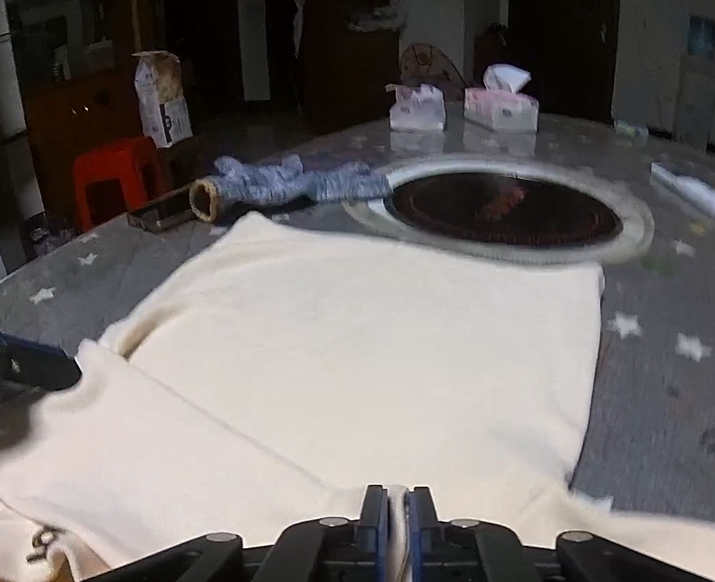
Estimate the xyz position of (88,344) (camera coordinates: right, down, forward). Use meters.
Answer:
(-0.158, 0.026, 0.271)

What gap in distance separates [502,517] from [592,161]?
64.0 cm

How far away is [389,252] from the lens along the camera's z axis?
376mm

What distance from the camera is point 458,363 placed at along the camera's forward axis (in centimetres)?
25.7

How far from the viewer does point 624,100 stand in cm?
410.7

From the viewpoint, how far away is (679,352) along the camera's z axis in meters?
0.27

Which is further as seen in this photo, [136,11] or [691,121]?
[691,121]

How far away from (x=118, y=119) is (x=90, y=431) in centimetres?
229.1

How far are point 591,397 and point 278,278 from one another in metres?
0.21

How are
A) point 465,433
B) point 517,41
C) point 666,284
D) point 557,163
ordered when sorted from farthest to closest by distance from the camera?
point 517,41, point 557,163, point 666,284, point 465,433

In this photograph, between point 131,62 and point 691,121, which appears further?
point 691,121

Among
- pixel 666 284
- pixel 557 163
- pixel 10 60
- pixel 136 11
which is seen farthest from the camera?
pixel 136 11

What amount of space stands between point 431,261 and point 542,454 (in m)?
0.18

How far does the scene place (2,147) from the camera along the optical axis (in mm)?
1459

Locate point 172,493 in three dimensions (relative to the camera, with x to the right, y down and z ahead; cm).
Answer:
(-7.6, 7.9, 18.7)

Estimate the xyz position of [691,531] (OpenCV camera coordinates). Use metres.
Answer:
(0.132, 0.090, 0.155)

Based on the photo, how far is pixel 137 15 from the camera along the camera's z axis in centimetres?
209.3

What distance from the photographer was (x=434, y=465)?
0.20m

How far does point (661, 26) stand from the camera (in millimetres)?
3597

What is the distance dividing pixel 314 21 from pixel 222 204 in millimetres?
3772

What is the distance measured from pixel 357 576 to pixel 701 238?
49.9 cm

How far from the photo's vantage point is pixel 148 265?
1.328ft

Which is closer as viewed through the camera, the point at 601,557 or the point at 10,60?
the point at 601,557
